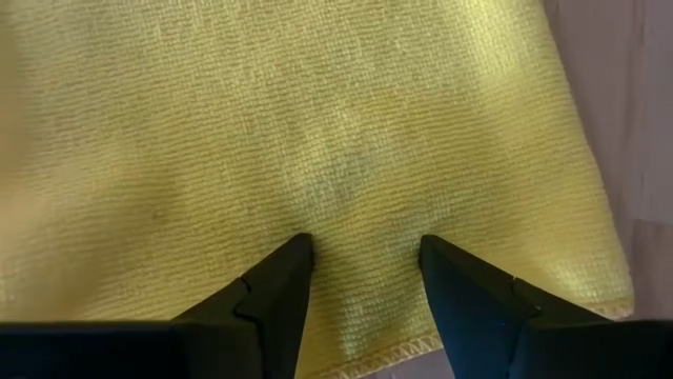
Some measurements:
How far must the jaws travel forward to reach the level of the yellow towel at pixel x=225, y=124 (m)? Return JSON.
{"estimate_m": 0.009}
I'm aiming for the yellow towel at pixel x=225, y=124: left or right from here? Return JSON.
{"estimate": "left"}
